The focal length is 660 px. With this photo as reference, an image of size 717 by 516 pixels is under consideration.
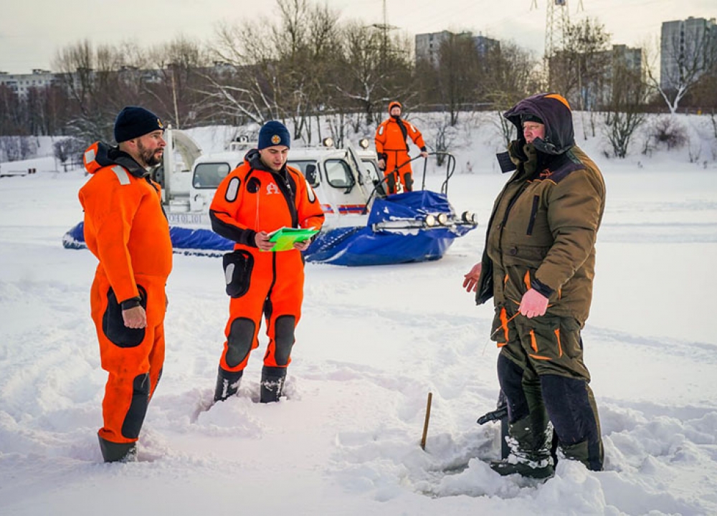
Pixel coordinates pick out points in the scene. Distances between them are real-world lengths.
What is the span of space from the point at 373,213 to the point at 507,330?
5.61m

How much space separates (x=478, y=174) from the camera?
28.1 metres

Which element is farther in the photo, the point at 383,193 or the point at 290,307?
the point at 383,193

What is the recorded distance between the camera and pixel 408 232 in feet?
28.2

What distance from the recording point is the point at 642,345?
17.0 feet

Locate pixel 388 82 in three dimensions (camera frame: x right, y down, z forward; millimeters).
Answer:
(1598, -9451, 35656)

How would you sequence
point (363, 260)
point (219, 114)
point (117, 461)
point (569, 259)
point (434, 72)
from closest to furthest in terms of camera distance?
point (569, 259) → point (117, 461) → point (363, 260) → point (219, 114) → point (434, 72)

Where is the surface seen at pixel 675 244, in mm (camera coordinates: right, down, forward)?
(4610, -193, 9672)

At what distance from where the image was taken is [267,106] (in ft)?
89.4

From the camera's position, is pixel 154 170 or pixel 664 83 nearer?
pixel 154 170

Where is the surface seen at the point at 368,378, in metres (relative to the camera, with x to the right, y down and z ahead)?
(0.07, 0.83, 4.59)

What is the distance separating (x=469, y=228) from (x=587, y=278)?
594 centimetres

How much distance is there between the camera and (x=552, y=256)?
8.86 ft

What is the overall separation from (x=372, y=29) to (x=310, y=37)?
14.7 ft

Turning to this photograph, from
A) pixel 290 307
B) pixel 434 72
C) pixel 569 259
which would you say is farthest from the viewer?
pixel 434 72

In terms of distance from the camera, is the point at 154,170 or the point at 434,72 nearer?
the point at 154,170

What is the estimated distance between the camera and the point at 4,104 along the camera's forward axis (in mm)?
66312

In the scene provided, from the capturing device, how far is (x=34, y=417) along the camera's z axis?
387 centimetres

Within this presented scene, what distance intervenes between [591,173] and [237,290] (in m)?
2.11

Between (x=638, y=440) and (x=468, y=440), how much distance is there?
2.80 feet

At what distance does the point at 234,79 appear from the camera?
31.4m

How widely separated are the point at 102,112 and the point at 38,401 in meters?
44.0

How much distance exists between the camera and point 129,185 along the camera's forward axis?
314 centimetres
